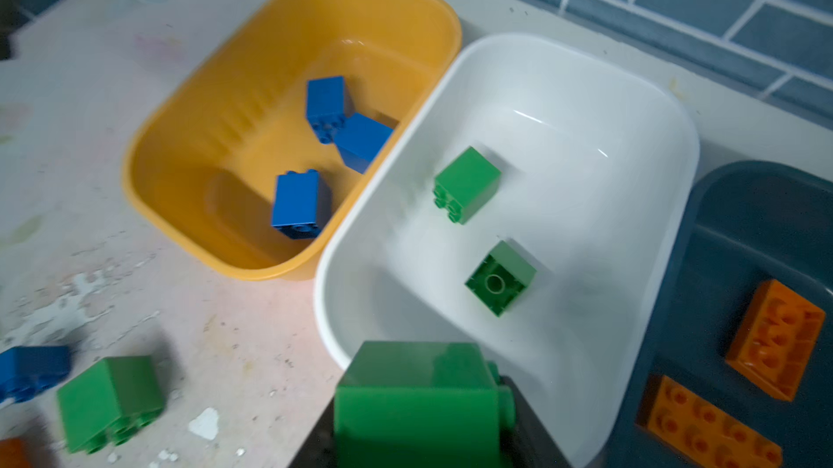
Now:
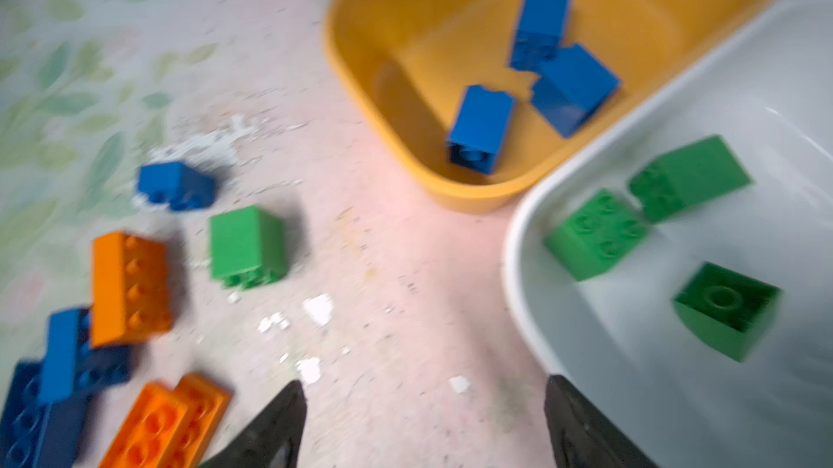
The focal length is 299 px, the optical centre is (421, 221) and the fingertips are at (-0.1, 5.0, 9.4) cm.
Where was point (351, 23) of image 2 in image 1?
[159, 159]
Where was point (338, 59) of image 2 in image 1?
[142, 203]
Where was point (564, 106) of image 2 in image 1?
[358, 161]
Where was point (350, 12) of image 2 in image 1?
[151, 155]
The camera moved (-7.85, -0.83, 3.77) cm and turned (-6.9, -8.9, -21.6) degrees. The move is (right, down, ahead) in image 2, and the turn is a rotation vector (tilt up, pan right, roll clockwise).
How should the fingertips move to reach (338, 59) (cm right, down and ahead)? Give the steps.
In image 1: (142, 203)
Lens distortion: small
Without the rotation = (142, 203) rotated by (6.9, 8.9, 21.6) degrees = (240, 86)
Disparity in x = 240 - 338 = -98 px
Pixels from centre = 240 - 421 = -181 px
Depth = (focal length × move right - pixels from centre × move ahead) / disparity = (299 × (-7.85) - (-181) × 3.77) / (-98) = (-2347.15 - (-682.37)) / (-98) = -1664.78 / (-98) = 17.0 cm
Right of the camera ≈ -4.8 cm
Down from the camera ≈ -8.7 cm
From the fingertips = (right, down, depth) - fingertips = (-4.8, -8.7, 17.0) - (-0.1, 5.0, 9.4) = (-4.7, -13.7, 7.6) cm
If I closed now, would that point be between the fingertips? no
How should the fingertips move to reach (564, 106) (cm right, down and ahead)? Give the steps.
In image 1: (358, 161)
Lens distortion: small
Without the rotation = (358, 161) rotated by (6.9, 8.9, 21.6) degrees = (437, 113)
Disparity in x = 437 - 564 = -127 px
Pixels from centre = 437 - 421 = 16 px
Depth = (focal length × move right - pixels from centre × move ahead) / disparity = (299 × (-7.85) - 16 × 3.77) / (-127) = (-2347.15 - 60.32) / (-127) = -2407.47 / (-127) = 19.0 cm
Right of the camera ≈ 9.1 cm
Down from the camera ≈ -6.9 cm
From the fingertips = (right, down, depth) - fingertips = (9.1, -6.9, 19.0) - (-0.1, 5.0, 9.4) = (9.2, -11.9, 9.6) cm
If I closed now, would that point be between the fingertips? no
